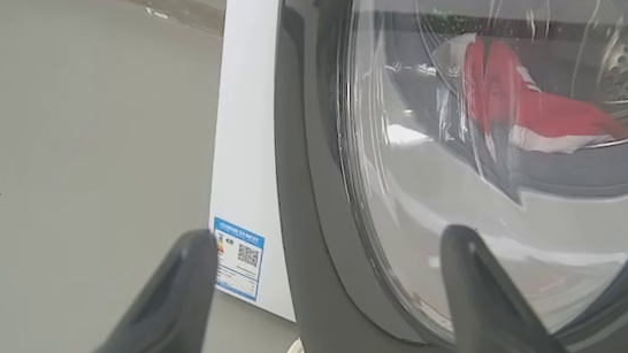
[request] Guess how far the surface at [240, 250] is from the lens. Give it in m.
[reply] Looks like 0.678 m.
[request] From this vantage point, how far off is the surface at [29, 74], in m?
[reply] Approximately 1.132 m.
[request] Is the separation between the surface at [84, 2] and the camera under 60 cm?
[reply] no
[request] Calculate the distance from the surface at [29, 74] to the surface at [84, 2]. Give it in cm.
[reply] About 36.5 cm, straight-line.
